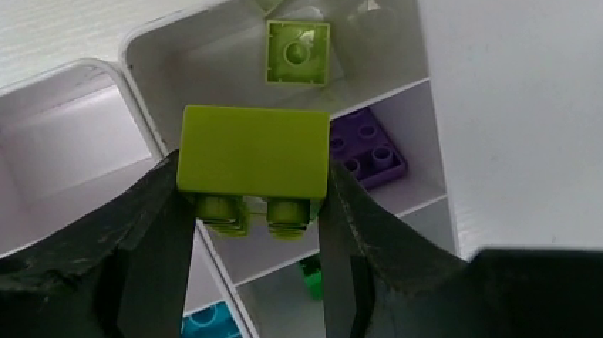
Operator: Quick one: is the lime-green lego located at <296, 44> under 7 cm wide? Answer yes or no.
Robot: yes
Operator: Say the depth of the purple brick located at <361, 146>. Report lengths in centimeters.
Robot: approx. 26.5 cm
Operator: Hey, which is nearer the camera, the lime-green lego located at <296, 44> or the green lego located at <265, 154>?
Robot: the green lego
